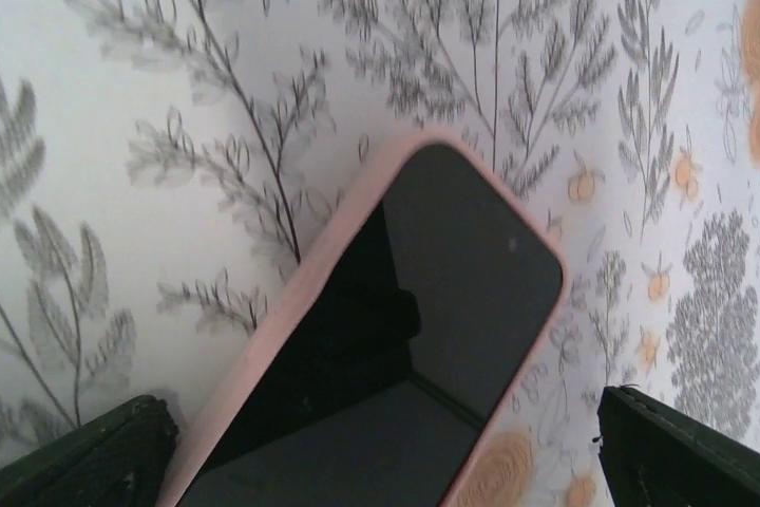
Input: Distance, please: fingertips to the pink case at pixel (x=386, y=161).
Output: around 5.9 cm
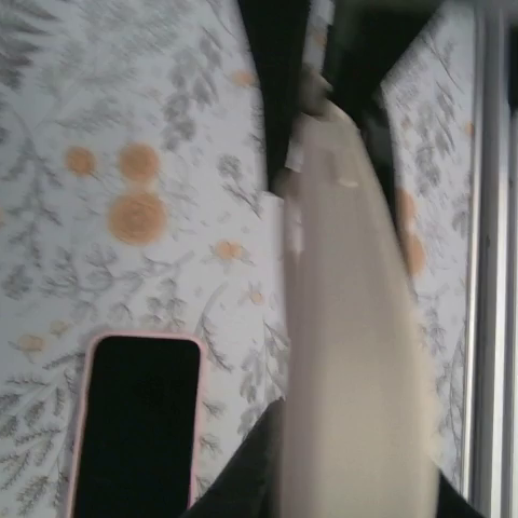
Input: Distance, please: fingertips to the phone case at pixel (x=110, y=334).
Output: around 25.9 cm
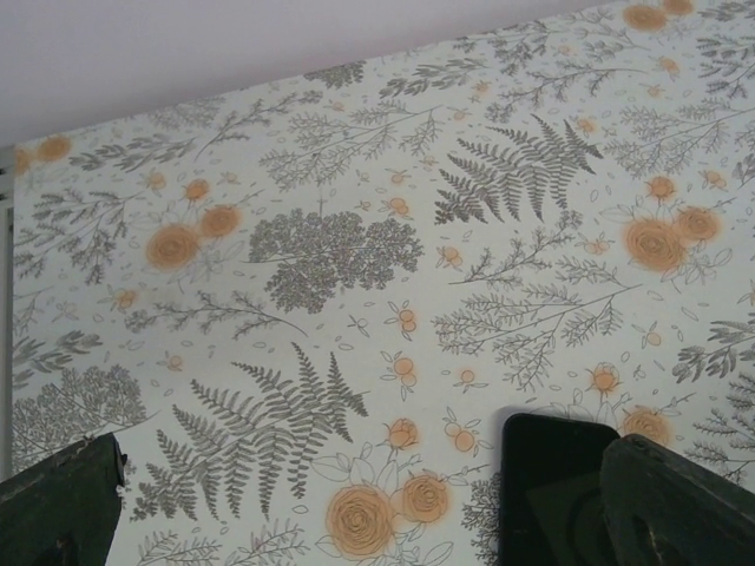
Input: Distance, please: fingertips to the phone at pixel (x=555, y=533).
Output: around 24.9 cm
